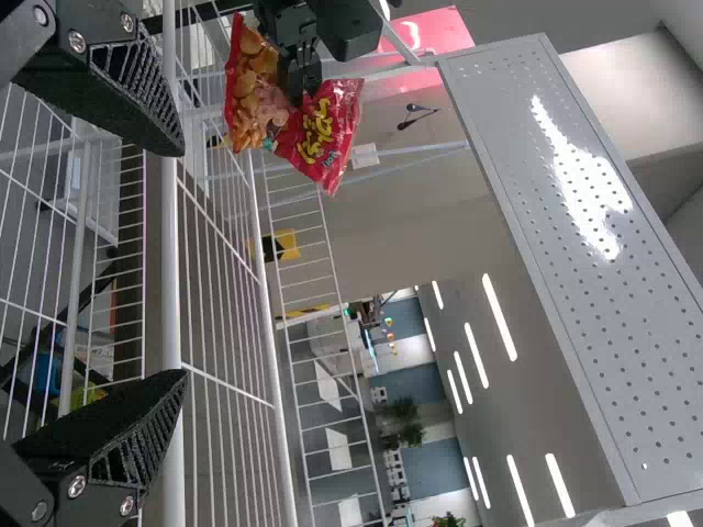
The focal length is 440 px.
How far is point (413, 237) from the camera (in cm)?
193.8
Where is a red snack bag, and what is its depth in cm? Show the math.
Pixel: (315, 139)
Endpoints: (304, 173), (333, 79)
Size in pixels = sqrt((333 - 304)**2 + (173 - 79)**2) = 98 px
Physical size ~ 14.0 cm
Distance from the camera = focal length * physical size / size in pixels = 440 * 14.0 / 98 = 62.9 cm
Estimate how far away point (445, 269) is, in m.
2.33
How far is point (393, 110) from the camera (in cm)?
203.8
